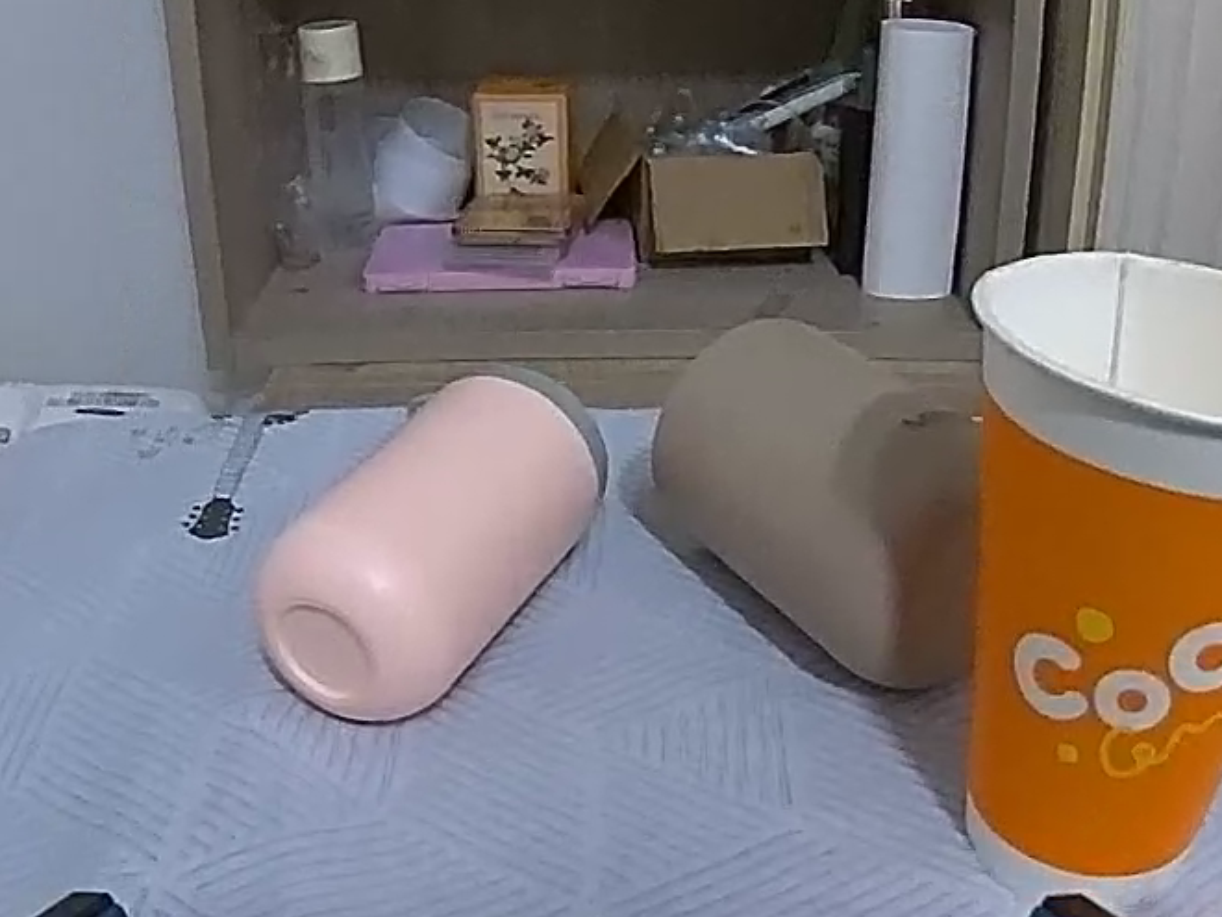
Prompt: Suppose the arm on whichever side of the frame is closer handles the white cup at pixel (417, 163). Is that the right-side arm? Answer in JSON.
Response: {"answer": "no"}

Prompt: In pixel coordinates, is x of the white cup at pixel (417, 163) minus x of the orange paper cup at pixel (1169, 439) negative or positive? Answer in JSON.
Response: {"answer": "negative"}

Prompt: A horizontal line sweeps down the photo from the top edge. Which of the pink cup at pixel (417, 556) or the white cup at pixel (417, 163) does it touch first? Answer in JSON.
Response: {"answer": "the white cup"}

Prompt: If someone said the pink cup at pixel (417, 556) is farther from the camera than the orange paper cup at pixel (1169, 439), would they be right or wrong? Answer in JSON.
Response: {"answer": "right"}

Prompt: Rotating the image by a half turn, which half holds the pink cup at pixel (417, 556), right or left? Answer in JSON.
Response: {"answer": "right"}

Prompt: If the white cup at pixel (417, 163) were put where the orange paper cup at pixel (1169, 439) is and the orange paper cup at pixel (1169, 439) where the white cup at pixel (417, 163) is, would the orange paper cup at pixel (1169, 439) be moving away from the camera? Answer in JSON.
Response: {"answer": "yes"}

